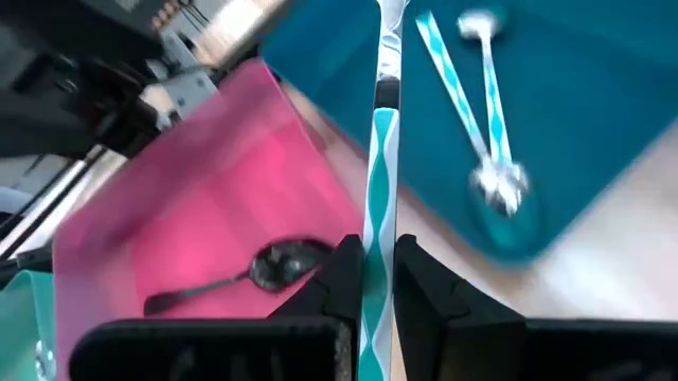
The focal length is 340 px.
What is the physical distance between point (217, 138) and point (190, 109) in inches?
2.32

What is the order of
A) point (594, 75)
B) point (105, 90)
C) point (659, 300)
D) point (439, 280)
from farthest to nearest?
point (105, 90) → point (594, 75) → point (659, 300) → point (439, 280)

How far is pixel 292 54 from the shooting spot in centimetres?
29.9

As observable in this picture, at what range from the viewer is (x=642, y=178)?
19.9cm

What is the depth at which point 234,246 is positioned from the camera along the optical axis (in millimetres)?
308

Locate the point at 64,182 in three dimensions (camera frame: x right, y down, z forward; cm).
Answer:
(-36.3, -1.4, 44.8)

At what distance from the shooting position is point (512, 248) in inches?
8.47

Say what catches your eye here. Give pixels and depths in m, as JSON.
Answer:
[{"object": "patterned spoon", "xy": [380, 159], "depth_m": 0.105}]

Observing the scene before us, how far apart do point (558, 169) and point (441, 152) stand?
0.08 metres

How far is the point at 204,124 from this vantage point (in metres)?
0.32

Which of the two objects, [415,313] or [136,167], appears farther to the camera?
[136,167]

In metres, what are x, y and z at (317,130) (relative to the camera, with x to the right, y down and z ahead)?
(-0.021, -0.058, 0.317)

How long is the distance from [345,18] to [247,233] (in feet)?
0.70

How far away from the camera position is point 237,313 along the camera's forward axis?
0.28m

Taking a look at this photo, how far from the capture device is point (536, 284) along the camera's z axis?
0.669 ft

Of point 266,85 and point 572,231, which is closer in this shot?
point 572,231

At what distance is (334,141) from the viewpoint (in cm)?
30.4

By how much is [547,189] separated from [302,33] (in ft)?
0.74
